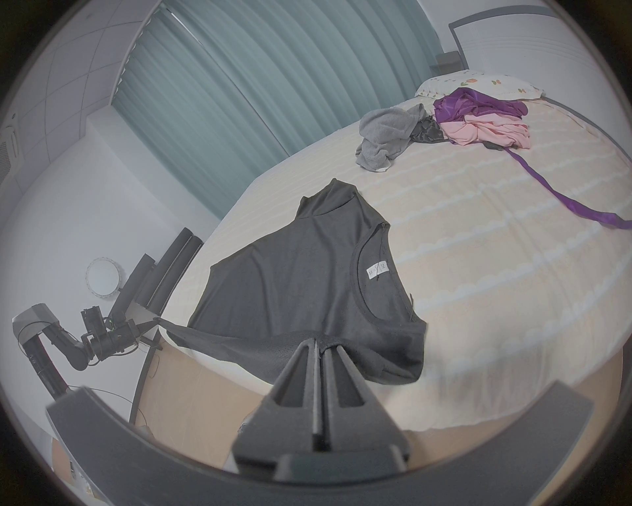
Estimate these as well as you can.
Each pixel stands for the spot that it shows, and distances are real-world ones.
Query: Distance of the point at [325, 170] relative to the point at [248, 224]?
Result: 39 centimeters
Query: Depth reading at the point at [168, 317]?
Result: 62 centimeters
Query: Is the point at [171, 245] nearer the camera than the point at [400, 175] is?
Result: nope
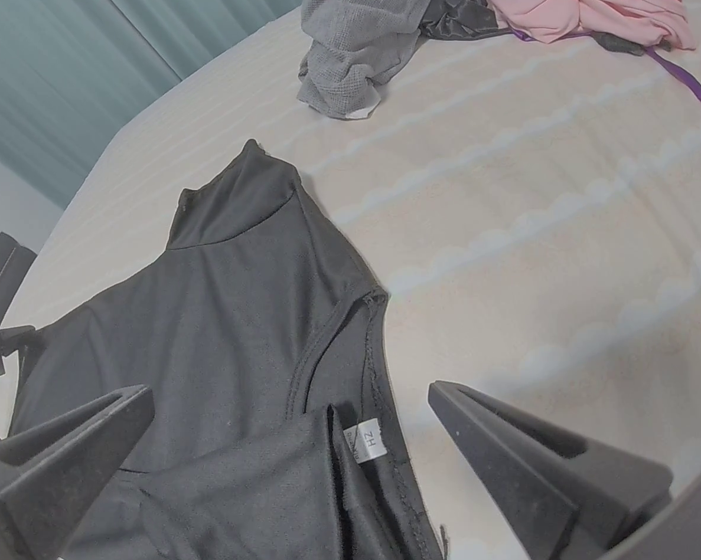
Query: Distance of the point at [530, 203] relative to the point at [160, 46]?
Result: 168 centimeters
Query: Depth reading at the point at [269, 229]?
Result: 26 centimeters
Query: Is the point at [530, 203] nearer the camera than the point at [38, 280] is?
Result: yep
